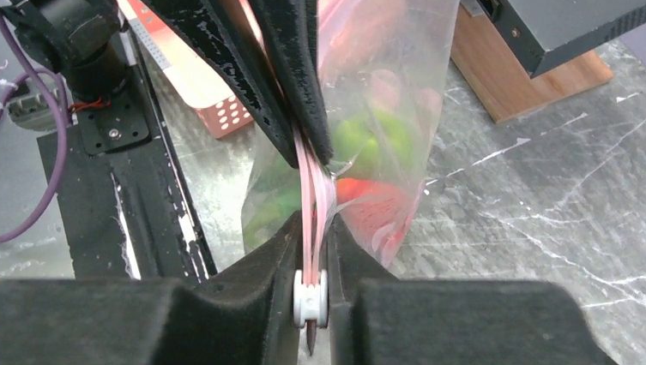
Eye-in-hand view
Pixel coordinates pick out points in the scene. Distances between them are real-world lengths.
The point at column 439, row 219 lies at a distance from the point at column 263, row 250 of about 369 mm.
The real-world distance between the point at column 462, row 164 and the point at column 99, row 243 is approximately 422 mm.
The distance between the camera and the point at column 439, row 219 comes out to 436 mm.
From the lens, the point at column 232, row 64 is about 90 mm away.
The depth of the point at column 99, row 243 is 384 mm.
